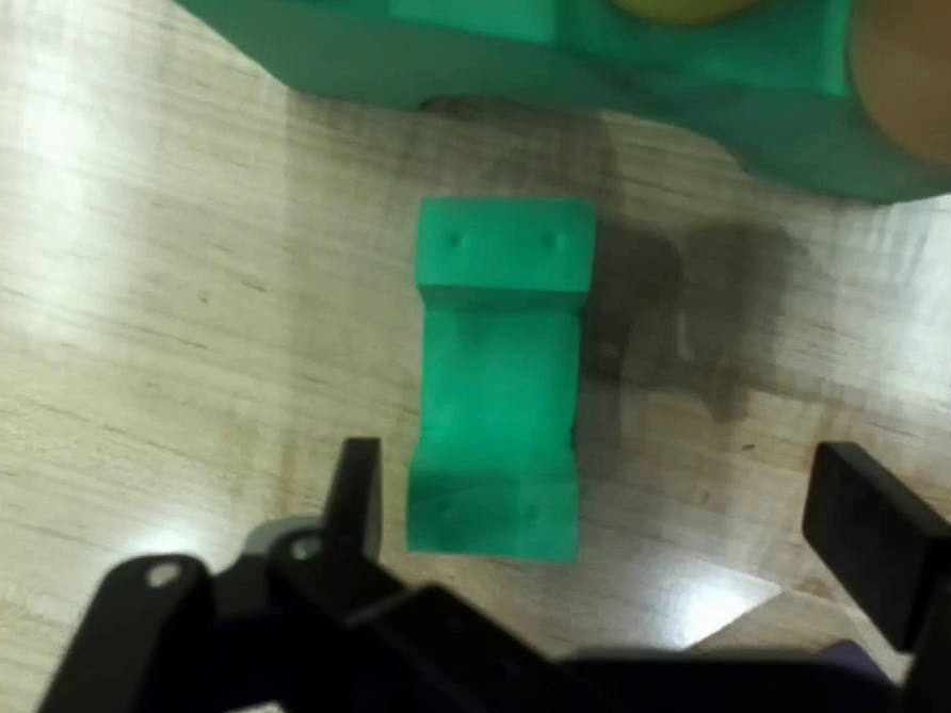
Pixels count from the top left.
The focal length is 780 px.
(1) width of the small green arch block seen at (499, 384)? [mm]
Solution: around 36 millimeters
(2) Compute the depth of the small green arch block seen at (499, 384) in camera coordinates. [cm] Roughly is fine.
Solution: around 18 centimeters
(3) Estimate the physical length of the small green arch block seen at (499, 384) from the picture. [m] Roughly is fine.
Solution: around 0.08 meters
